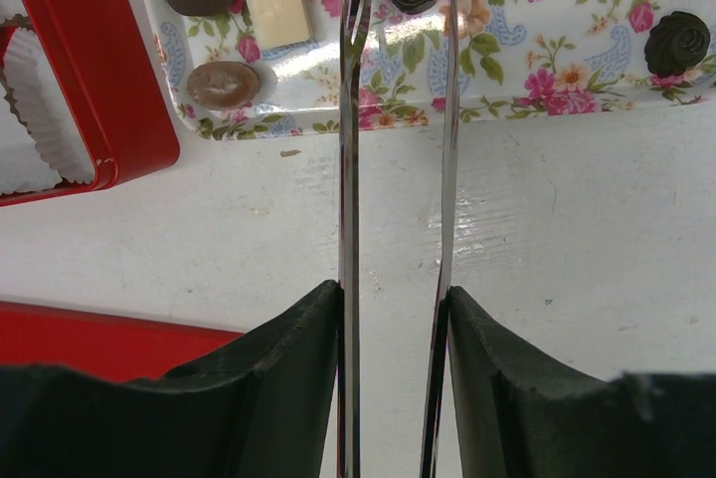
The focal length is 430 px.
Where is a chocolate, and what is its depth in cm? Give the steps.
Location: (222, 80)
Edges: (187, 85), (259, 85)
Size in the image = 259 - 187 = 72 px
Real size ≈ 3.6 cm
Depth = focal length * real size / size in the image = 430 * 3.6 / 72 = 21.5 cm
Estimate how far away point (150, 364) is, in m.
0.317
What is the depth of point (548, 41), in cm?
22.0
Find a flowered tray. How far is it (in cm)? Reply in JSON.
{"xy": [552, 57], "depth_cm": 22.2}
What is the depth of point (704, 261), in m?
0.260
